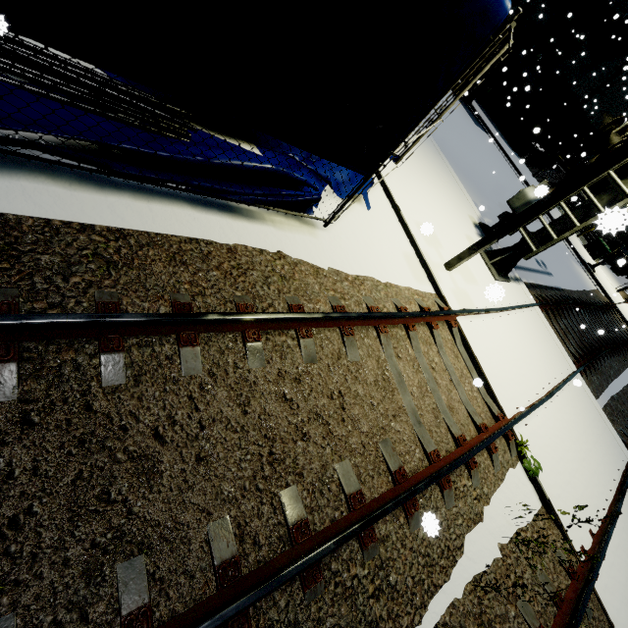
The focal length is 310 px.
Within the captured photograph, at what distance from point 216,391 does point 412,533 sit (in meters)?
2.56

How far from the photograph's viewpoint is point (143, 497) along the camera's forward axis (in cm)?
216

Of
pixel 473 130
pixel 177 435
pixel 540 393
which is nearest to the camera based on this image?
pixel 177 435

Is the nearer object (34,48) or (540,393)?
(34,48)

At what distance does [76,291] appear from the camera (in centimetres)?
251

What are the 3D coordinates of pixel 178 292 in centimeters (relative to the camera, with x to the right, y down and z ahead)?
(-130, -20, 301)

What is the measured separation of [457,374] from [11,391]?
5.61 m

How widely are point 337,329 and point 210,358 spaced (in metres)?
1.75

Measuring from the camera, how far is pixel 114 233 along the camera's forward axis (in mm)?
3043

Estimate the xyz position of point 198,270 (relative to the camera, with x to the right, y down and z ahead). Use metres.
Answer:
(-1.22, -0.46, 3.32)

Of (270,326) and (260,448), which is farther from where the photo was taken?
(270,326)

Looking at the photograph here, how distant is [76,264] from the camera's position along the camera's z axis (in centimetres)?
265

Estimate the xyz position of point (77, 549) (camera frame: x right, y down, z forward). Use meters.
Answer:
(-1.42, 1.41, 1.88)

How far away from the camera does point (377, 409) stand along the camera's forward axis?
12.7ft

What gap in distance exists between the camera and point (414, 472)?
12.2ft

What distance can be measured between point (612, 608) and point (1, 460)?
7671mm

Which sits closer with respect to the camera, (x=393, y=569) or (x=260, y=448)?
(x=260, y=448)

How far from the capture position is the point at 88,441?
2.14 m

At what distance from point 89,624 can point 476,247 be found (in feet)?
23.7

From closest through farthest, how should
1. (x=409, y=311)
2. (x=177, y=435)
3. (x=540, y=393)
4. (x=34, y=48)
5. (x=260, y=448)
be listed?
1. (x=177, y=435)
2. (x=260, y=448)
3. (x=34, y=48)
4. (x=409, y=311)
5. (x=540, y=393)

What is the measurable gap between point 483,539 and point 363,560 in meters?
2.15

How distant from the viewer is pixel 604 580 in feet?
16.0

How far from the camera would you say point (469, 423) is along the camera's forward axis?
16.1 ft
